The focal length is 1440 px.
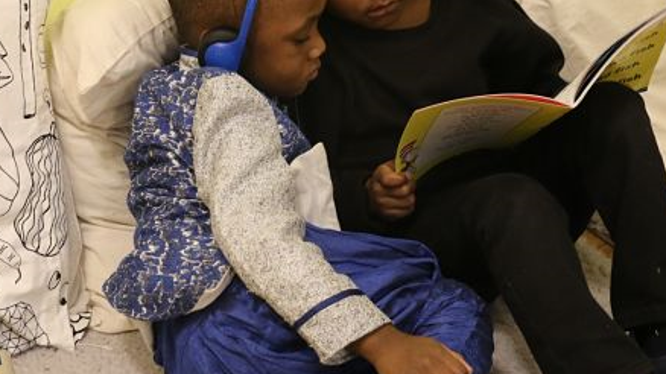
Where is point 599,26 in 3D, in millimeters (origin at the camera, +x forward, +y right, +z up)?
(2041, 374, 225)

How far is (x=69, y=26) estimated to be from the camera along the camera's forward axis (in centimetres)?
169

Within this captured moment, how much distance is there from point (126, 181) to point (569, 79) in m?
0.64

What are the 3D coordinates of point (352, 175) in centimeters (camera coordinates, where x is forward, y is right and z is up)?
(168, 2, 1)

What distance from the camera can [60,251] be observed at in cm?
173

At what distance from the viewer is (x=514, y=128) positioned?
5.28 feet

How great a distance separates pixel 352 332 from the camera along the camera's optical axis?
1439 mm

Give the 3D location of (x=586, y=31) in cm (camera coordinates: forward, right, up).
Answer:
(204, 35, 22)

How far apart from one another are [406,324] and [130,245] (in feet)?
1.35

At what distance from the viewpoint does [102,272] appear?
1.79 m

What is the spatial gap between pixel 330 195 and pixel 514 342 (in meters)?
0.33

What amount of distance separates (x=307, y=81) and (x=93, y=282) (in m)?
0.41

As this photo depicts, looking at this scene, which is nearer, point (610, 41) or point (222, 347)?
point (222, 347)

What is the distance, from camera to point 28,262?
170 centimetres

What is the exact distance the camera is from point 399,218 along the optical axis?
164 centimetres

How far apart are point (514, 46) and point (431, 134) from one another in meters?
0.25

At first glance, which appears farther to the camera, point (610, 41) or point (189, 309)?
point (610, 41)

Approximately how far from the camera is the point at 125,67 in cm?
164

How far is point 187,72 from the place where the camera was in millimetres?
1547

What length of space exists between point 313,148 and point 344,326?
239mm

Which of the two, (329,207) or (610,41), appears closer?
(329,207)
